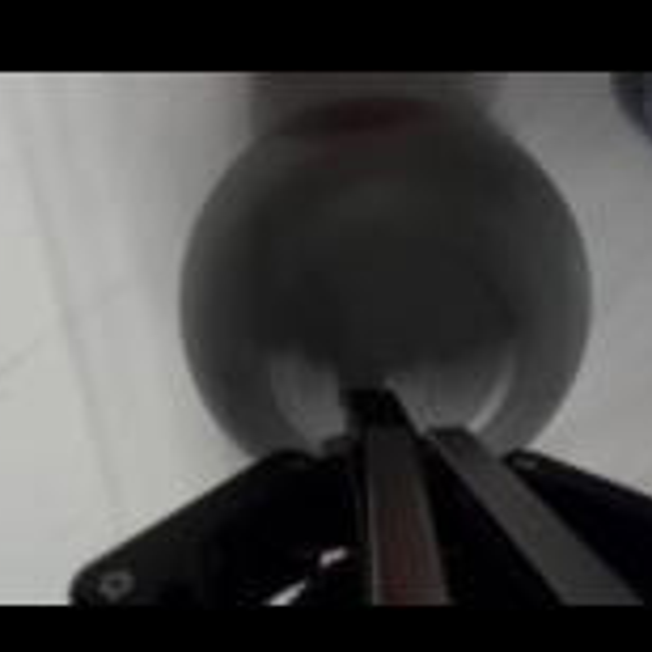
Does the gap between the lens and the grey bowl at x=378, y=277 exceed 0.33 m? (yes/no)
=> No
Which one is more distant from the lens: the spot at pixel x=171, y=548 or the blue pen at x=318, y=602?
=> I can't spot any blue pen.
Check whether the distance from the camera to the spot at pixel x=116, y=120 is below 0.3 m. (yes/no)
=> Yes
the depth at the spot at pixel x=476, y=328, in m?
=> 0.175 m
